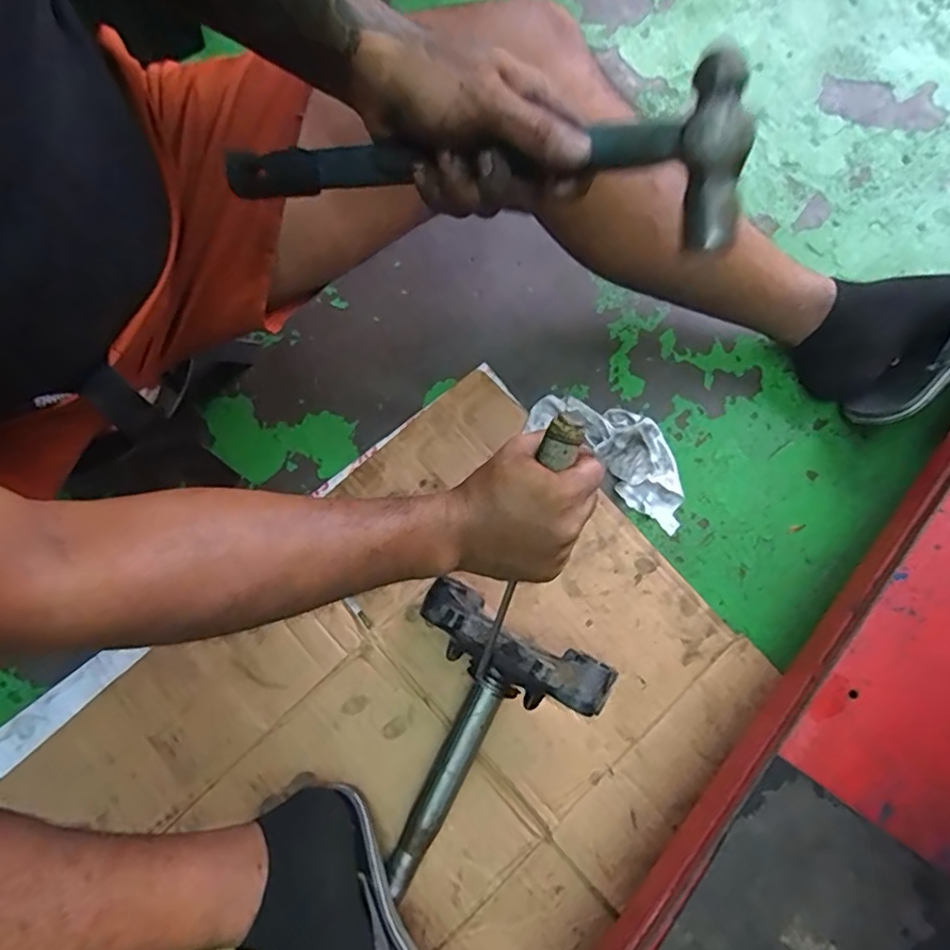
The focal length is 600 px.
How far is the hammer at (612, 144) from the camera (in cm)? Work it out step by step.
Edge pixels: (229, 187), (750, 70)
Physical size across the line of sight ~ 30.3 cm
Size in pixels = sqrt((750 - 229)**2 + (187 - 70)**2) = 534 px
Depth = focal length * physical size / size in pixels = 600 * 30.3 / 534 = 34.0 cm
